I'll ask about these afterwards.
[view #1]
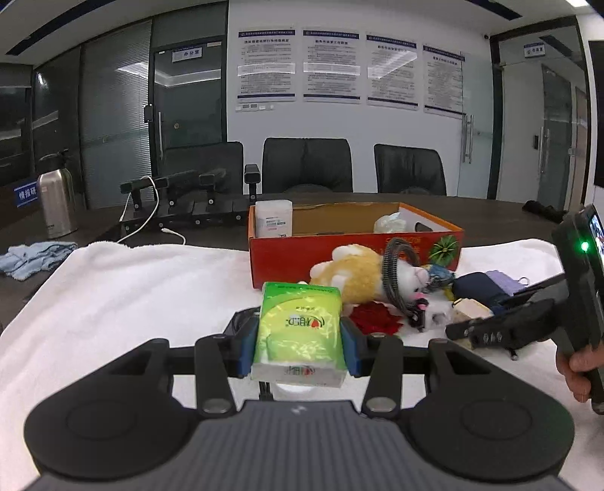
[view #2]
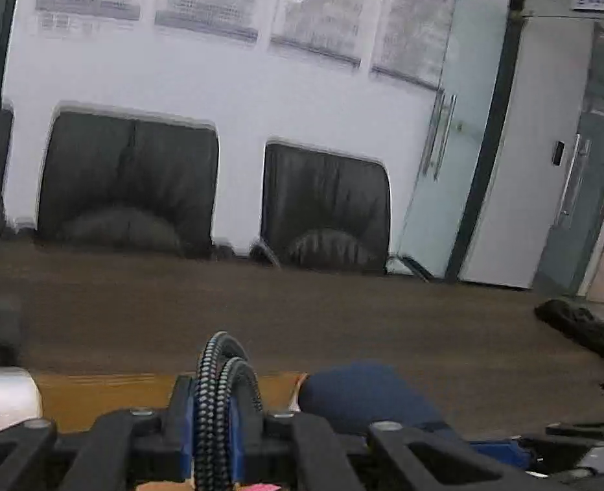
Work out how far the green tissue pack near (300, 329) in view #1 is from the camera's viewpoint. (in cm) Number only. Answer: 13.6
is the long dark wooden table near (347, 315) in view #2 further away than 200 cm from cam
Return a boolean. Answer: false
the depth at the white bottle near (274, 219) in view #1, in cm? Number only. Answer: 49.3
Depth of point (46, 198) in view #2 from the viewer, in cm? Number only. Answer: 111.7
